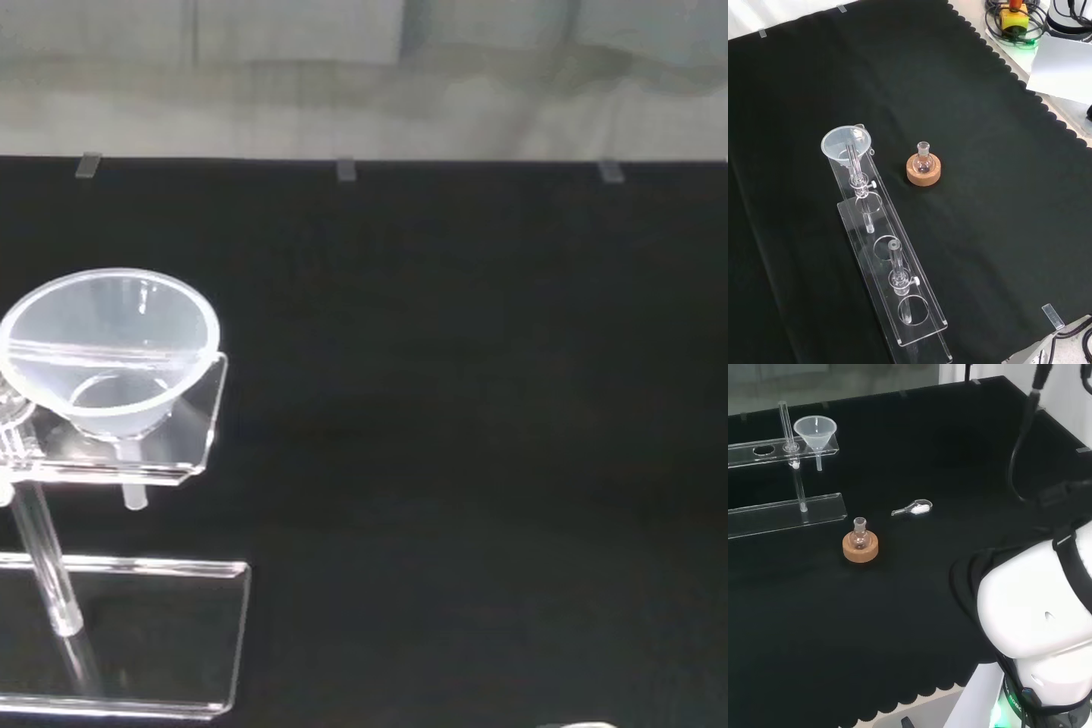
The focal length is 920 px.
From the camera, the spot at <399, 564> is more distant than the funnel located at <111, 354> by 6.2 in.
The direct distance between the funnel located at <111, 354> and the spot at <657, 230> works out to 24.5 in.
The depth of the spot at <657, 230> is 35.0 in.
